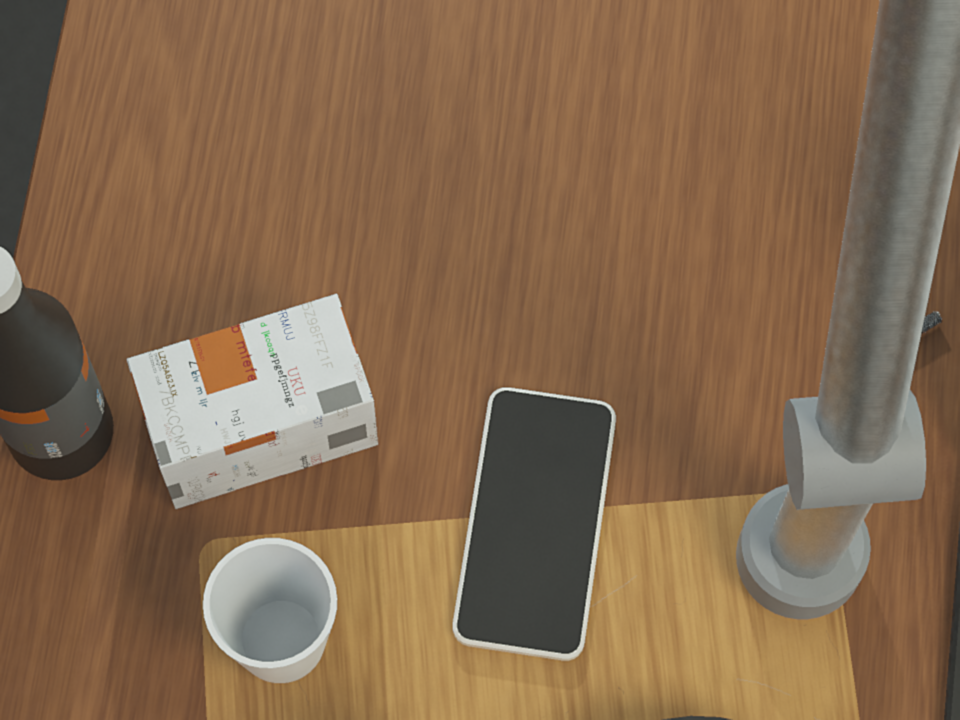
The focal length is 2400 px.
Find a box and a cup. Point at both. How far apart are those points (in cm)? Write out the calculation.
Box: at (255, 401), depth ≈ 126.9 cm
Cup: at (271, 608), depth ≈ 130.4 cm
Gap across the image ≈ 11.3 cm
Depth gap = 130.4 - 126.9 = 3.5 cm
Total distance = sqrt(gap across the image^2 + depth gap^2) = sqrt(11.3^2 + 3.5^2) = 11.8 cm
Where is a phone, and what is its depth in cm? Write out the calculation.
Position in the image: (534, 524)
Opposite edges: (515, 652), (554, 395)
Size in the image = sqrt((554 - 515)^2 + (652 - 395)^2) = 260 px
Physical size ≈ 14.8 cm
Depth = focal length * physical size / size in the image = 2400 * 14.8 / 260 = 136.6 cm
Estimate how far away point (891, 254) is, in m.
0.99
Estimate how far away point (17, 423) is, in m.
1.24
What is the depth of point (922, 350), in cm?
136.3
